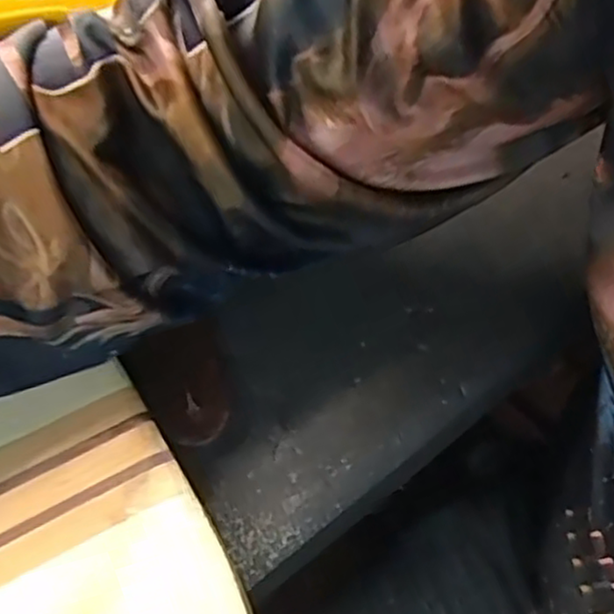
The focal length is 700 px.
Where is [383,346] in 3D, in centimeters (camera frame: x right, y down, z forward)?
(4.1, 2.2, 35.7)

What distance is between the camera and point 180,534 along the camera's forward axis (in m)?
0.271

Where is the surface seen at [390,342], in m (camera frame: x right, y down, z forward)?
(0.044, 0.021, 0.358)

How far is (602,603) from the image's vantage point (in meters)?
0.318

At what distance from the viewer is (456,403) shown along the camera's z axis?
330 millimetres

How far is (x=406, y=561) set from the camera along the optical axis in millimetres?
448

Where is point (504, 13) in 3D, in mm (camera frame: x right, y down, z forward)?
(60, -84, 217)

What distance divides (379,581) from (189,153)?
309mm

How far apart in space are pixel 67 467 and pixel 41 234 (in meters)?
0.092

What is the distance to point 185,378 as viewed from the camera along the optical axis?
33.5cm

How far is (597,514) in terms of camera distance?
1.084 ft

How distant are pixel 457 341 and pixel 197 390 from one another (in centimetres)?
13.2

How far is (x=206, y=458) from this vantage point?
0.320 metres

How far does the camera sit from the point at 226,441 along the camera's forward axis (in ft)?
1.065

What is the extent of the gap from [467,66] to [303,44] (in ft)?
0.174

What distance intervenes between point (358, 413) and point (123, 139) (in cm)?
15.2

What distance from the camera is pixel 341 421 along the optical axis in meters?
0.330
